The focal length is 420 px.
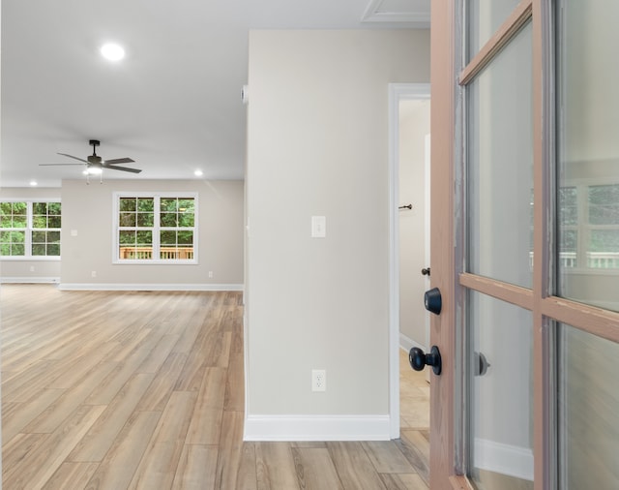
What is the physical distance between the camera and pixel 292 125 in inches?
93.7

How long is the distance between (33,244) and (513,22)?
40.5 ft

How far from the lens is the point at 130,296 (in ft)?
27.1

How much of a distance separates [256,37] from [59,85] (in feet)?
6.78

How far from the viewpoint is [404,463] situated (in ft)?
6.97

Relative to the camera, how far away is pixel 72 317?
6074 mm

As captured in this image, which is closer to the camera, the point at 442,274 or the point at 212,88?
the point at 442,274

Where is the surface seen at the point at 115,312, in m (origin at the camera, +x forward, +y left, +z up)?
(6.52, 3.01, -1.04)

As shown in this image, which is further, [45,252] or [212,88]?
[45,252]

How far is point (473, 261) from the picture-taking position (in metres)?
0.77

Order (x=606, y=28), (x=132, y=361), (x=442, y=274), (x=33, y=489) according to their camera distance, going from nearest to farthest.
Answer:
(x=606, y=28)
(x=442, y=274)
(x=33, y=489)
(x=132, y=361)

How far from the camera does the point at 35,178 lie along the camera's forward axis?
29.4 feet

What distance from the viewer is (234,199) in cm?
934

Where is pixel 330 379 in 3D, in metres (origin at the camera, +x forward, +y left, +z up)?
(2.38, -0.12, -0.76)

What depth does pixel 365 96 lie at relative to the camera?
240 cm

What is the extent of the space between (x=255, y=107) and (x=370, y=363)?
159cm

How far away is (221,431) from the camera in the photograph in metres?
2.46

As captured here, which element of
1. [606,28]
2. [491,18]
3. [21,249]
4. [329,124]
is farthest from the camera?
[21,249]

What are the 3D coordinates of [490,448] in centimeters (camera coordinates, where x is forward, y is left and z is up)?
(73, -31, -35)

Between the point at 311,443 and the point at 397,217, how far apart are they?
4.42ft

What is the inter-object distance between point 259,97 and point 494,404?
207 centimetres

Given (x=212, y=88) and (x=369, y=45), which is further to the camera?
(x=212, y=88)

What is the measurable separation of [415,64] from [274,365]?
74.9 inches
